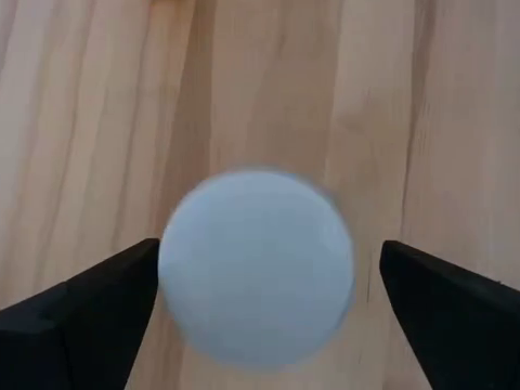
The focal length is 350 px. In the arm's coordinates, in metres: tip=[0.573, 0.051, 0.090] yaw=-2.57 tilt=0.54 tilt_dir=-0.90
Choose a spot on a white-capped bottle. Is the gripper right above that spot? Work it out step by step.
White-capped bottle: pixel (257, 265)
Going straight down, the gripper lands at: (278, 259)
Gap right in the image ≈ -0.006 m
Gap up in the image ≈ -0.001 m
Image right, in the arm's axes = (cos(yaw), sin(yaw)) = (cos(-2.57), sin(-2.57)) = (-0.841, -0.541)
Image up, in the arm's axes = (-sin(yaw), cos(yaw)) = (0.541, -0.841)
Move = gap right · image right + gap up · image up = -0.006 · (-0.841, -0.541) + (-0.001) · (0.541, -0.841) = (0.005, 0.004) m
Goal = tip + move = (0.573, 0.051) + (0.005, 0.004) = (0.578, 0.055) m
Length of the move = √(0.005² + 0.004²) = 0.006 m
Lined up (within 0.02 m)? 0.006 < 0.02, so yes
